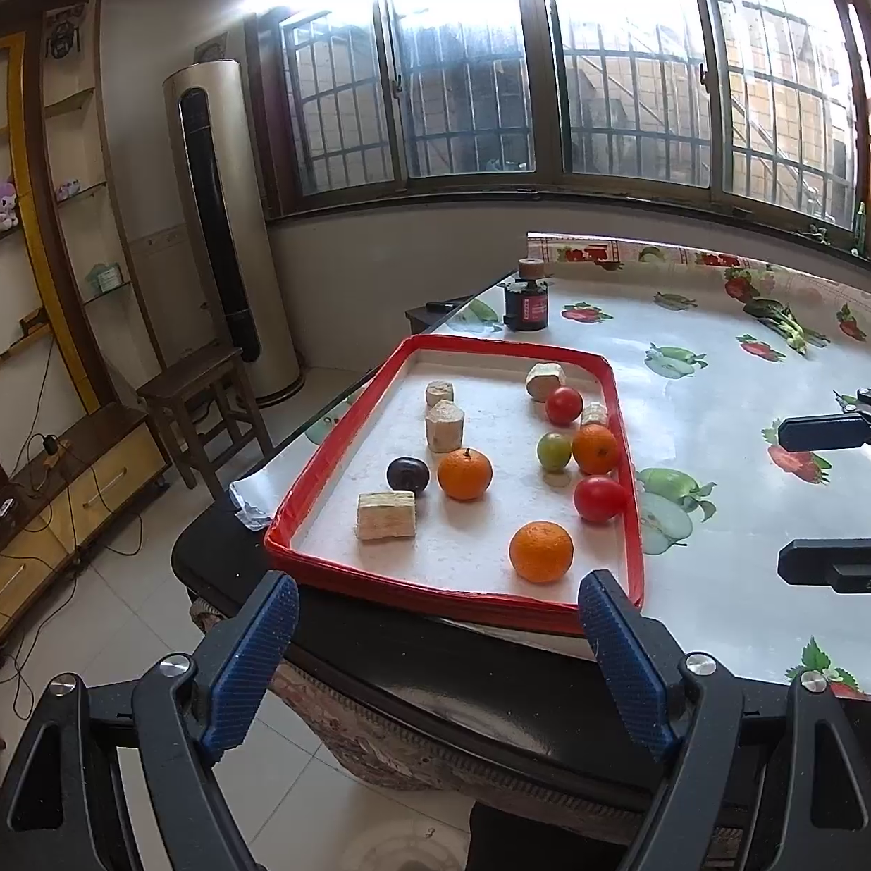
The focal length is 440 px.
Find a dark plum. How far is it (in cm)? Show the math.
Location: (406, 475)
Edge pixels: (386, 469), (429, 481)
Apparent span = √((429 - 386)² + (481 - 469)²) = 45 px
Actual span ≈ 2.9 cm
Depth = focal length · actual span / apparent span = 440 · 2.9 / 45 = 28.4 cm
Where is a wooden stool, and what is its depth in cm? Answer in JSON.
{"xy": [189, 371], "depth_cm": 138.6}
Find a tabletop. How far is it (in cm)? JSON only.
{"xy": [727, 434], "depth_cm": 33.8}
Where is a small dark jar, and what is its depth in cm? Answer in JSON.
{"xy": [525, 300], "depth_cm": 52.4}
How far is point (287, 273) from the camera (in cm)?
200.6
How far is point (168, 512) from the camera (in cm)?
147.5
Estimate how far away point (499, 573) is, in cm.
24.0
